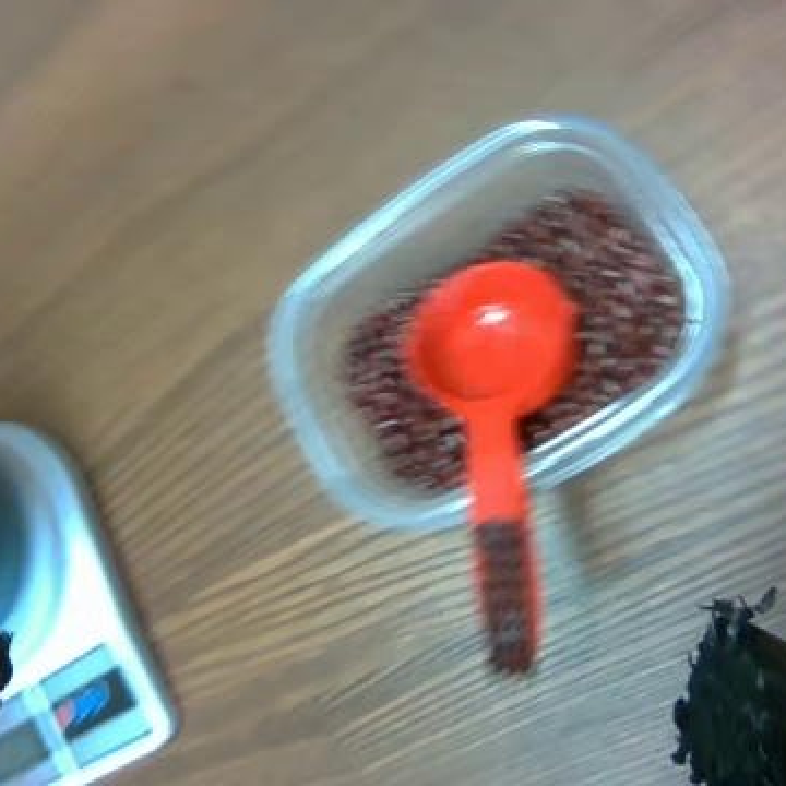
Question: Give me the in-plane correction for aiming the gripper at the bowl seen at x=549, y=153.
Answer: That's 0.07 m right and 0.04 m up.

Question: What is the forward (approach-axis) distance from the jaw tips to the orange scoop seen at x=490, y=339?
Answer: Around 0.18 m to go.

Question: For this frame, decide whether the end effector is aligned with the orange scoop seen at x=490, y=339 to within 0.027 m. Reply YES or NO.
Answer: NO

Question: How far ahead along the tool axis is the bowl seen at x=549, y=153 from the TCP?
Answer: The bowl seen at x=549, y=153: 0.20 m.

